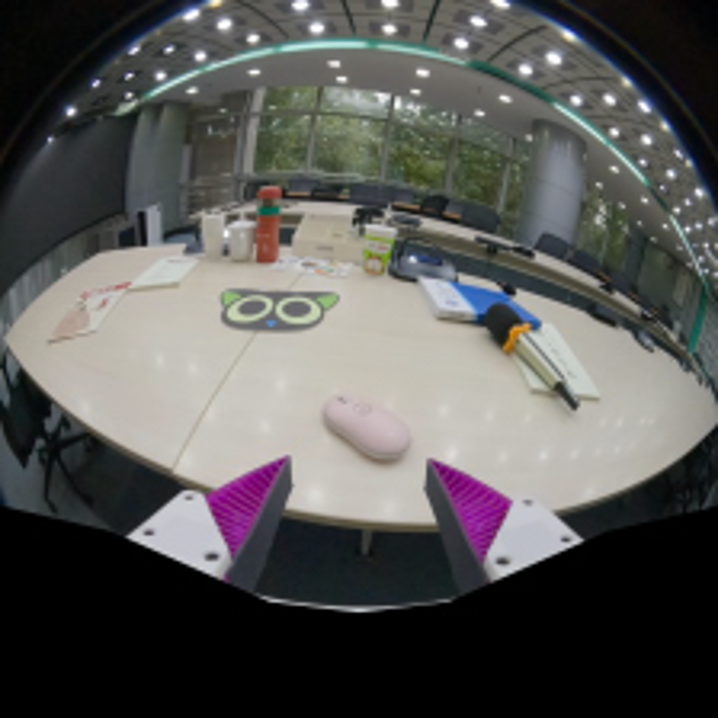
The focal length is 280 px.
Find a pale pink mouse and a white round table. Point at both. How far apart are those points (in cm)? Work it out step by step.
Pale pink mouse: at (367, 427), depth: about 28.1 cm
White round table: at (193, 379), depth: about 33.3 cm
Offset in the image plane: about 23.6 cm
Depth offset = 33.3 - 28.1 = 5.2 cm
Distance = sqrt(offset in the image plane^2 + depth offset^2) = sqrt(23.6^2 + 5.2^2) = 24.2 cm
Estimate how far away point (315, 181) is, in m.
3.829
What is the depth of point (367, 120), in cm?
368.0
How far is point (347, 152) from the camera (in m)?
4.097
